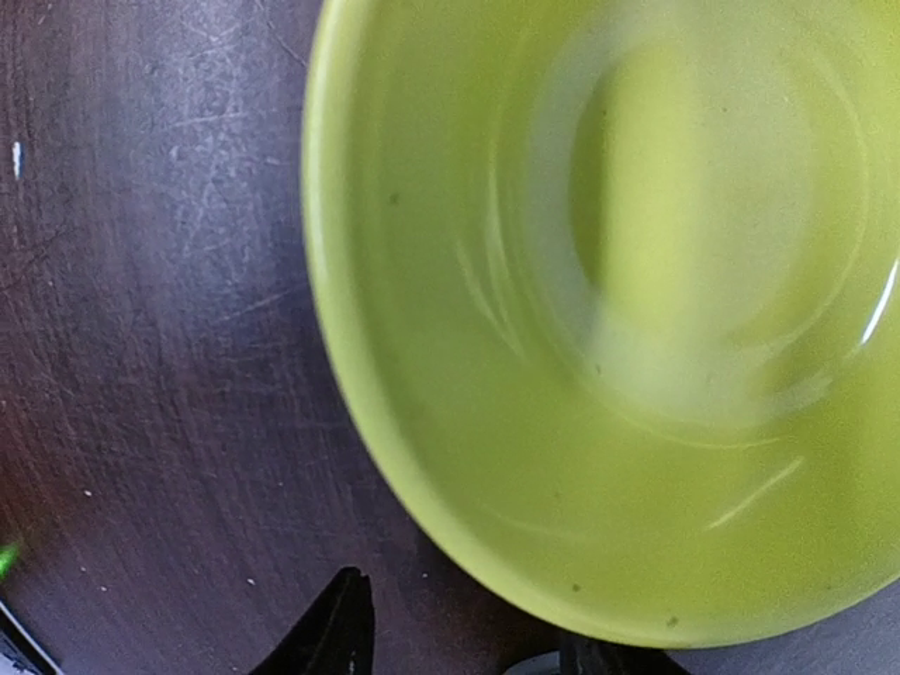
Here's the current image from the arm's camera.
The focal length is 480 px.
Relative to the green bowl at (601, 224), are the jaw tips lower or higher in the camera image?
The jaw tips are lower in the camera image.
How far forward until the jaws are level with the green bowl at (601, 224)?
Ignoring sideways offset, the green bowl at (601, 224) is ahead of the fingertips along the approach axis by 1.3 cm.
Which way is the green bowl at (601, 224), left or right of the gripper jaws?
To reach the green bowl at (601, 224), the hand has to go right.
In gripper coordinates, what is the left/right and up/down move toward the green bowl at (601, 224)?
Aligning the claw with the green bowl at (601, 224) in the end effector's frame takes 2.2 cm to the right and 7.3 cm up.
